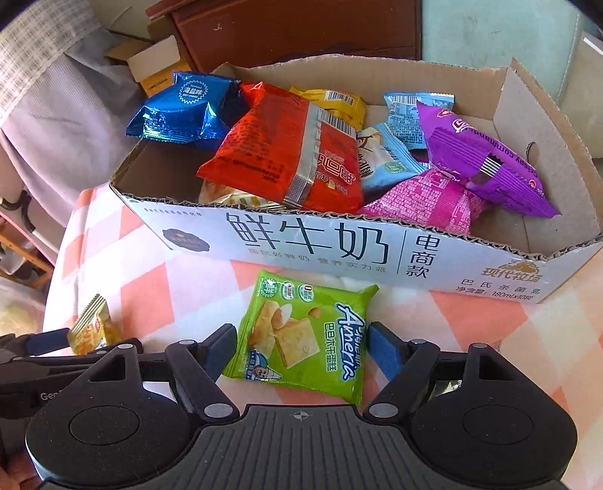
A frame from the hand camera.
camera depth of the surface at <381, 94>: 9.2 in
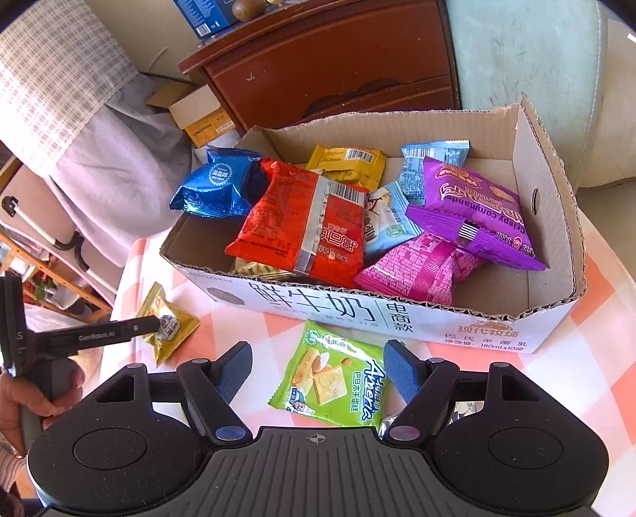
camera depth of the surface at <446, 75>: 17.7 in
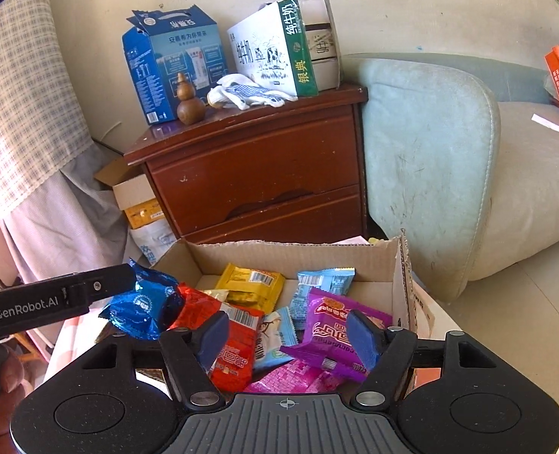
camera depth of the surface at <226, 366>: 8.6 in
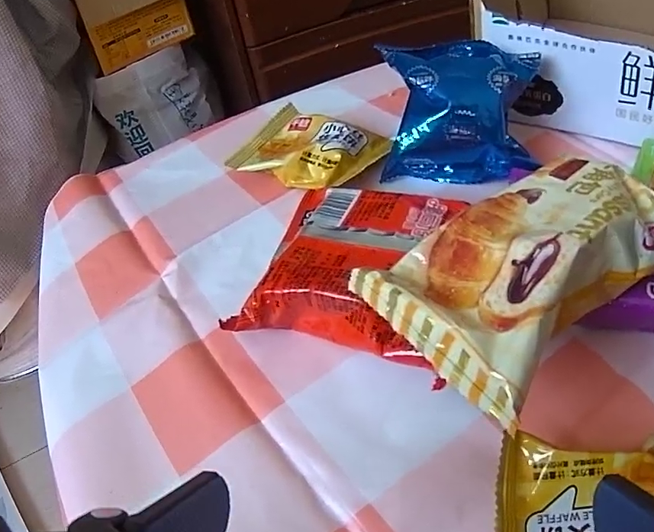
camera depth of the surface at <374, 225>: 9.8 in
